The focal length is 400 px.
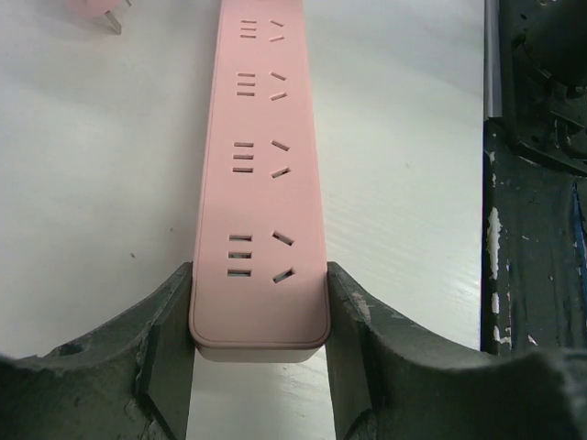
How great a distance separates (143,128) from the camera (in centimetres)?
19.5

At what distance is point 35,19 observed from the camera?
7.98 inches

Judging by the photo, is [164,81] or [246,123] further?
[164,81]

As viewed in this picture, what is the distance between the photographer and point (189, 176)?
191 millimetres

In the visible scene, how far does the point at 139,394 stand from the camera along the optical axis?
0.07 meters

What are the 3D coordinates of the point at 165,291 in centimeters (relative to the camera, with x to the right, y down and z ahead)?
(-3.6, 2.0, 11.0)

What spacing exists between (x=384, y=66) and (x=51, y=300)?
24.3cm

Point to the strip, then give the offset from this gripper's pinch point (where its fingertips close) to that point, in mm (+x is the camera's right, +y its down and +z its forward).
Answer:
(258, 184), offset (-1, -32, -4)

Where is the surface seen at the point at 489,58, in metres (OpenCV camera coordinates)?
(0.153, -0.127, 0.319)

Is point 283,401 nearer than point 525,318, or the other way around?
point 283,401

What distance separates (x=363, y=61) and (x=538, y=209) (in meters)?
0.15

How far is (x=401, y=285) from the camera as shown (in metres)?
0.20

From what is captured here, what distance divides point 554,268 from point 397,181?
105mm

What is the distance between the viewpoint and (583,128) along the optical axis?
0.29 meters

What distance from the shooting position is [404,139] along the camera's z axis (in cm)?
24.9

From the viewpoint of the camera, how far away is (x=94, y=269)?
0.521ft

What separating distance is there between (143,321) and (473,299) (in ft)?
0.59

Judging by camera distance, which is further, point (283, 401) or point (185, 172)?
point (185, 172)
